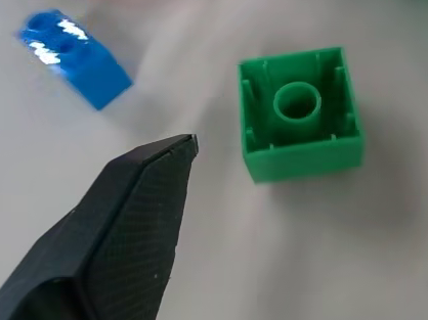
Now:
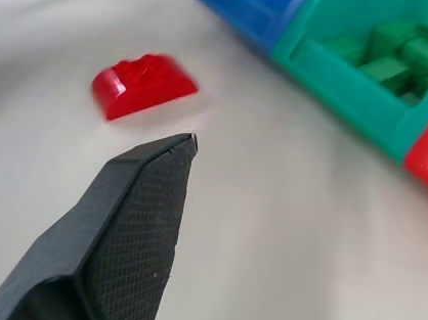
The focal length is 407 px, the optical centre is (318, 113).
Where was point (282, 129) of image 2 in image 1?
[355, 13]
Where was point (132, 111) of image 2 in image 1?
out of view
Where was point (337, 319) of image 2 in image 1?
out of view
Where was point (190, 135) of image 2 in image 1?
on the gripper
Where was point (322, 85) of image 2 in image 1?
out of view
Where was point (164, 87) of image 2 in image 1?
out of view
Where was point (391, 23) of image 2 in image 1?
out of view
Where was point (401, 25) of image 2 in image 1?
out of view
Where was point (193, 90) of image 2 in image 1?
out of view
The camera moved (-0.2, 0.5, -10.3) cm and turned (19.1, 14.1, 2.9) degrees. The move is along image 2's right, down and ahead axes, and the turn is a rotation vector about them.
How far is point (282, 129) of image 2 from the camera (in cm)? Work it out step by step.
Same point in image 1: (355, 13)
Lens distortion: small
With the camera's turn undone = (355, 13) rotated by (-19.1, -14.1, -2.9) degrees = (252, 152)
Shift in x = 252 - 282 = -30 px
Pixels from centre = 252 - 318 = -66 px
Depth = (focal length · move right - pixels from centre · move ahead) / shift = (407 · (-0.2) - (-66) · (-10.3)) / (-30) = (-81.4 - 679.8) / (-30) = -761.2 / (-30) = 25.4 cm
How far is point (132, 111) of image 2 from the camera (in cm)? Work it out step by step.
Same point in image 1: out of view, so can't triangulate
Depth by eye ≈ 25.4 cm
